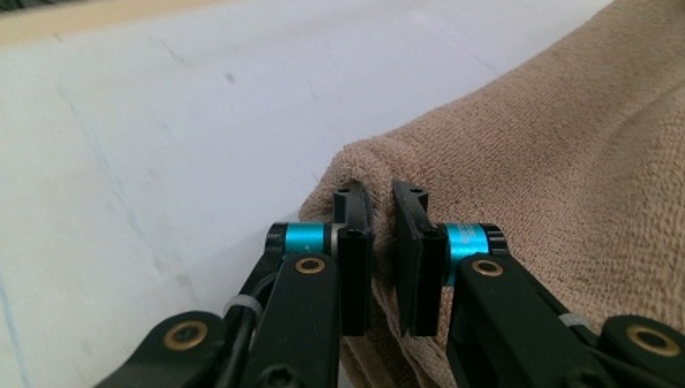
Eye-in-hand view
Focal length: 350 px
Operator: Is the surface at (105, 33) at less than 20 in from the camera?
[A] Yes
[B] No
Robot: A
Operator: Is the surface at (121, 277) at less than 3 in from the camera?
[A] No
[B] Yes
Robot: A
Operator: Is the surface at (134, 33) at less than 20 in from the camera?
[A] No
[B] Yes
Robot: B
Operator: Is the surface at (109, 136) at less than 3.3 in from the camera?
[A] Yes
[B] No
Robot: B
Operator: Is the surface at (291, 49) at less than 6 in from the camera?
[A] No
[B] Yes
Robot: A
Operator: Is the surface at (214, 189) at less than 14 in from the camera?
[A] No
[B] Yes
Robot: B
